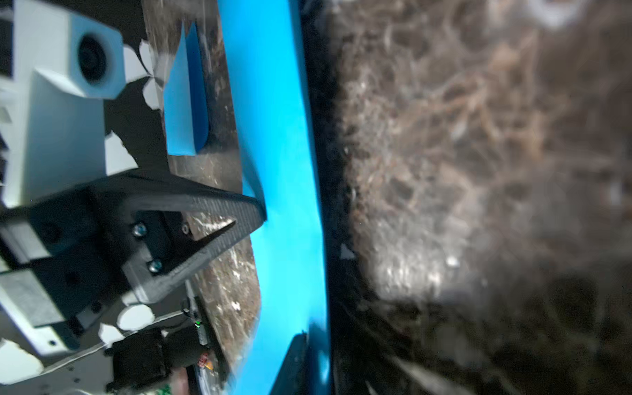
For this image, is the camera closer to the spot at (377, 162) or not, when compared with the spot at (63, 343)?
yes
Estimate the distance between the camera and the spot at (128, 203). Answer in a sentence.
The camera's distance to the spot at (128, 203) comes out to 11.2 cm.
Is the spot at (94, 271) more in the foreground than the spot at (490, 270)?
no
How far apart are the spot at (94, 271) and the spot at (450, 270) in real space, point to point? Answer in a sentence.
Between the spot at (94, 271) and the spot at (450, 270), the distance is 14.6 cm.
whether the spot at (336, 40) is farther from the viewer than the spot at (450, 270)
yes
